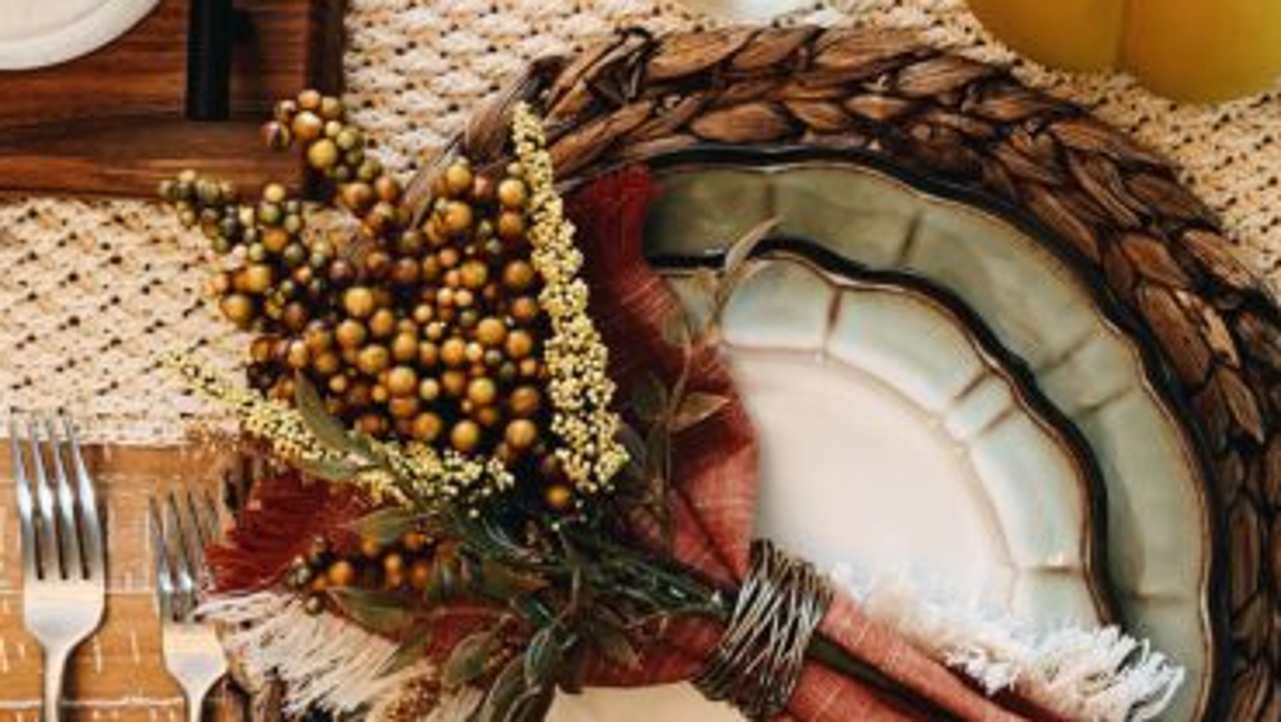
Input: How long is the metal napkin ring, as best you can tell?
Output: 0.045m
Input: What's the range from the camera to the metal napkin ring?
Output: 0.779m
